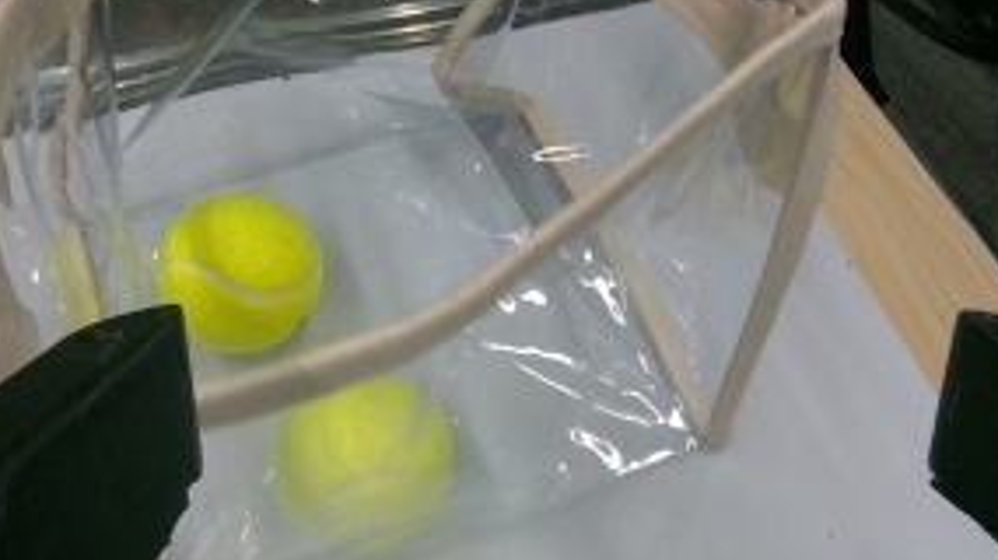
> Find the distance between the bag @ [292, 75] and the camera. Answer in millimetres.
407 millimetres, roughly.
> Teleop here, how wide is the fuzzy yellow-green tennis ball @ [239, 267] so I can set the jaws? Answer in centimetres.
Close to 6.2 centimetres.
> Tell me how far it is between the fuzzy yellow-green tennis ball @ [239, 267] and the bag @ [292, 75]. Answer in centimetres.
Roughly 15.2 centimetres in a straight line.
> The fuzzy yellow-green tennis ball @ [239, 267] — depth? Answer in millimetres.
I'd estimate 298 millimetres.
